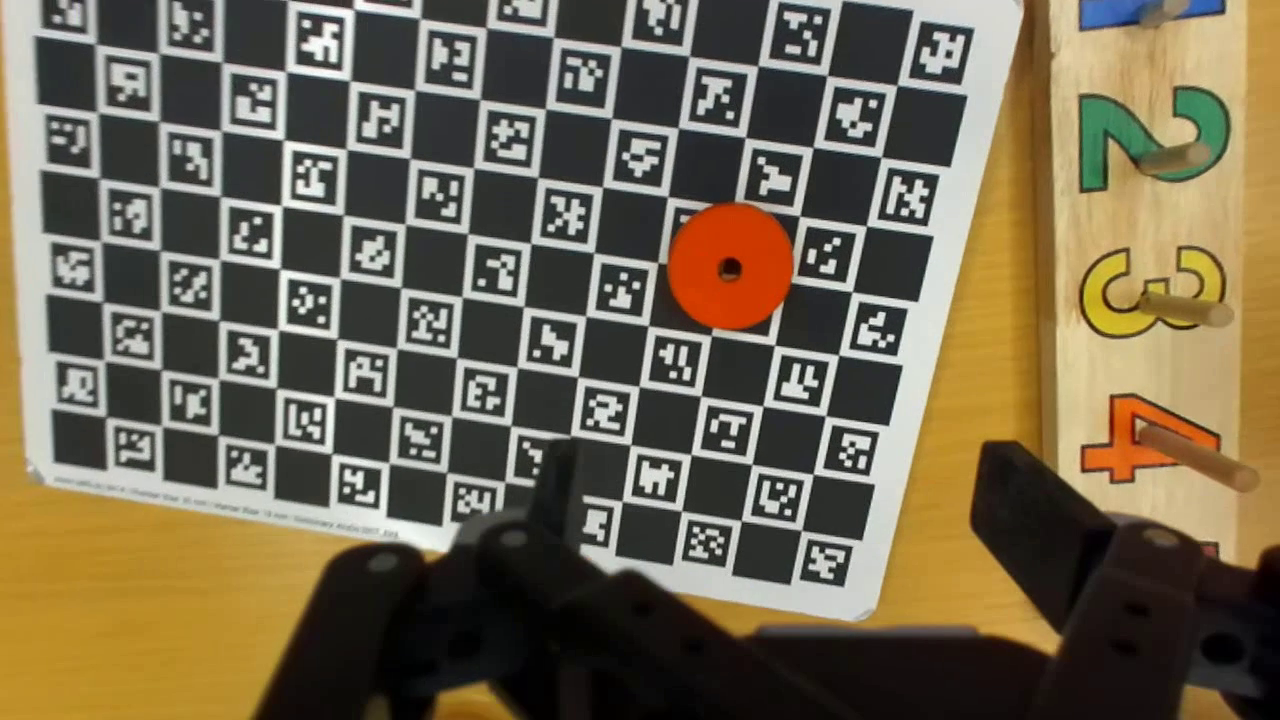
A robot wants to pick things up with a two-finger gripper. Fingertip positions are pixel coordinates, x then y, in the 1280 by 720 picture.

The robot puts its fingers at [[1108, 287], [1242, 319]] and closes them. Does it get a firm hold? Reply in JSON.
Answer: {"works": true}

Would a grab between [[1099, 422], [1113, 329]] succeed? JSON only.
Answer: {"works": false, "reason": "misses"}

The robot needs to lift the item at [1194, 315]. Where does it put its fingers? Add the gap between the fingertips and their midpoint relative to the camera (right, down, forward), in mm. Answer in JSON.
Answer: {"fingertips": [[1163, 353], [1178, 255]], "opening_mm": 29, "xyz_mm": [155, -18, 216]}

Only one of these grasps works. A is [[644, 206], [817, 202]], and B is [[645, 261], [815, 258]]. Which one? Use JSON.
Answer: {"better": "B", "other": "slips"}

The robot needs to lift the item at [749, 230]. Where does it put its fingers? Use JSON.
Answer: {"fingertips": [[641, 303], [822, 225]]}

